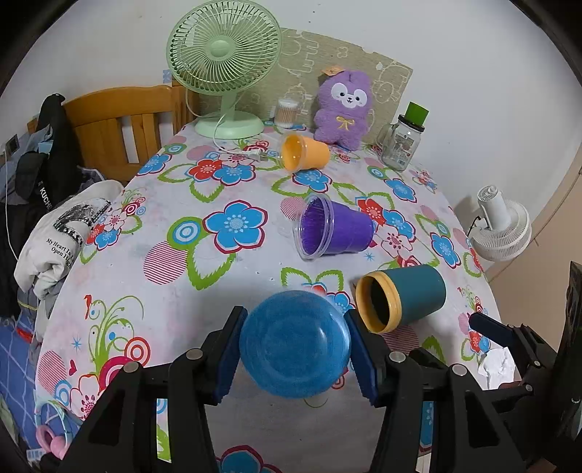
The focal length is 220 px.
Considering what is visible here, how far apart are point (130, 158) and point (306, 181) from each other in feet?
2.277

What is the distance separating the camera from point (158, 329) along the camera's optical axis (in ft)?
0.607

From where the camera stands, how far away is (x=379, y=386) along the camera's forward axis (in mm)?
63

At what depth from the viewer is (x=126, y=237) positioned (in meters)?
0.238

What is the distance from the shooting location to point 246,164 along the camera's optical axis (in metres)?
0.383

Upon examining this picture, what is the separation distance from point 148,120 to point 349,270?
701 millimetres

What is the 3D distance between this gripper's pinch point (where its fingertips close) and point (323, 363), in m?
0.047

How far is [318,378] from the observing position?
0.085 metres

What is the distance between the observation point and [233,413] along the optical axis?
6.10 inches

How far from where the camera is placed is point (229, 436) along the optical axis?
14.0cm

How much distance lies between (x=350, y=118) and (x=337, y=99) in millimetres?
58

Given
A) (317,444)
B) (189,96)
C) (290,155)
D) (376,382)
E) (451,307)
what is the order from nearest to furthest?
1. (376,382)
2. (317,444)
3. (451,307)
4. (290,155)
5. (189,96)

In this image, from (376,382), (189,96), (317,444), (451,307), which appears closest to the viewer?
(376,382)

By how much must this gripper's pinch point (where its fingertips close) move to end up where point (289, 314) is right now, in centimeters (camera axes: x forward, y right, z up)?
(-3.6, -0.1, 0.9)

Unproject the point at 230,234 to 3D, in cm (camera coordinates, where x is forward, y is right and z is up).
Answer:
(27.6, -7.9, 2.4)

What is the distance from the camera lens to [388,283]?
20.4cm

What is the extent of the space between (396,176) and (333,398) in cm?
50.4

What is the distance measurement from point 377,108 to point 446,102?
0.803ft

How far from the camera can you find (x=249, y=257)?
26.1 cm

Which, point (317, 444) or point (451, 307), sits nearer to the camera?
point (317, 444)

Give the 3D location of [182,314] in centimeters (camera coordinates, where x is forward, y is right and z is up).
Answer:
(20.2, -11.2, -6.1)

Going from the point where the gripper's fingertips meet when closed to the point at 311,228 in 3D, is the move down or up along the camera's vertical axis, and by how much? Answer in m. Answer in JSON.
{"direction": "up", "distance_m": 0.068}

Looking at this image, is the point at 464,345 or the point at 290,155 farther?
the point at 290,155

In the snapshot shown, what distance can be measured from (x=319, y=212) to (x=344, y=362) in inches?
8.47

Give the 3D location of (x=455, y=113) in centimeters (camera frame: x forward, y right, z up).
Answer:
(46.4, 51.5, 44.7)

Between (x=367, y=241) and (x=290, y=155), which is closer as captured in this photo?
(x=367, y=241)

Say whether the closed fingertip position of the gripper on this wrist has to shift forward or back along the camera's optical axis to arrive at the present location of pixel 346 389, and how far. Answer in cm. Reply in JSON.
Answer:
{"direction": "forward", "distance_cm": 5.6}
